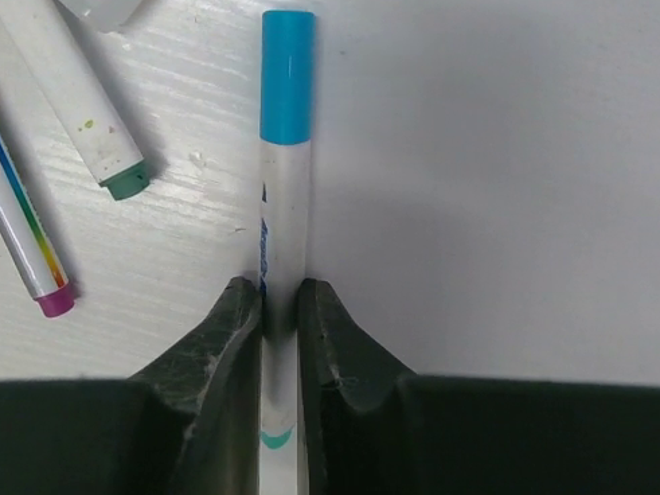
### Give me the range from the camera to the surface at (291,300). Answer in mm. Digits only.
141

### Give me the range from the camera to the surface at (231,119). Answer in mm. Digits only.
132

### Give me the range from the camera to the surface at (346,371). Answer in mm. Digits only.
80

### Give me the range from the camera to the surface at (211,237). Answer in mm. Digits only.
144

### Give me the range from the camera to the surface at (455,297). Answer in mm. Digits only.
151

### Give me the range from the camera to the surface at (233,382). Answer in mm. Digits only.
76

